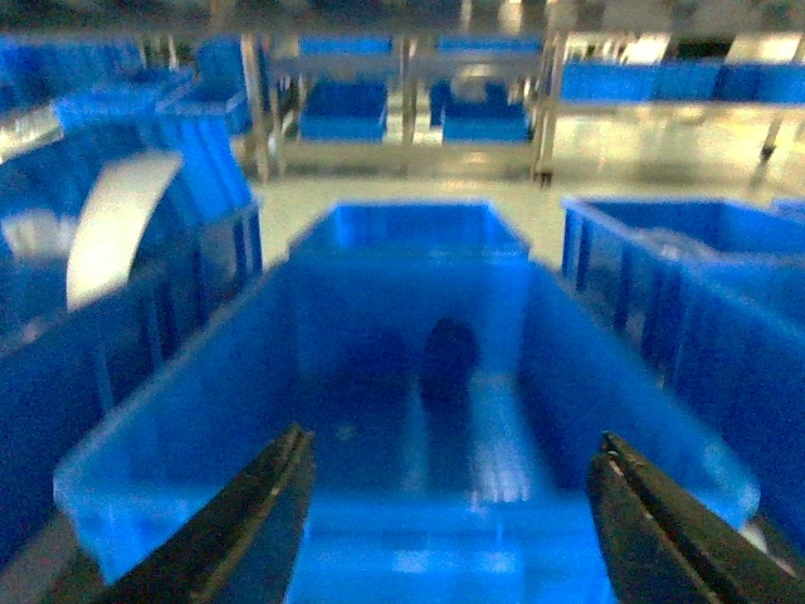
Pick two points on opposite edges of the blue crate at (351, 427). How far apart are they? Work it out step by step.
Real size ≈ 32.3 cm
Edge pixels: (101, 426), (705, 429)
Size in the image = √((705 − 101)² + (429 − 426)²) = 604 px
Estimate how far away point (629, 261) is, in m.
0.698
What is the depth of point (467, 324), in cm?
62.7
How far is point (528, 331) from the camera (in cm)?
59.9
